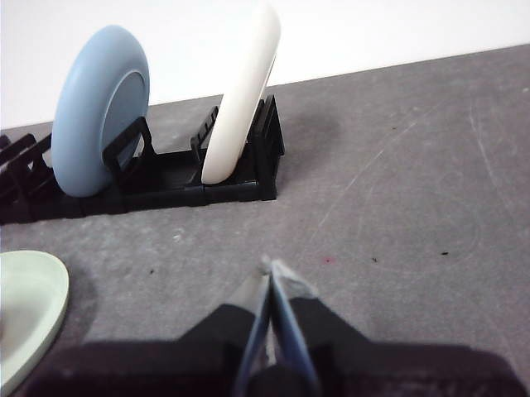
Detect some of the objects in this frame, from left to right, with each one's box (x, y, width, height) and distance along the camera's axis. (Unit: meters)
- white plate: [0, 251, 69, 145]; 0.345 m
- black dish rack: [0, 95, 284, 129]; 0.460 m
- white plate: [51, 26, 99, 171]; 0.361 m
- white plate: [201, 1, 80, 183]; 0.314 m

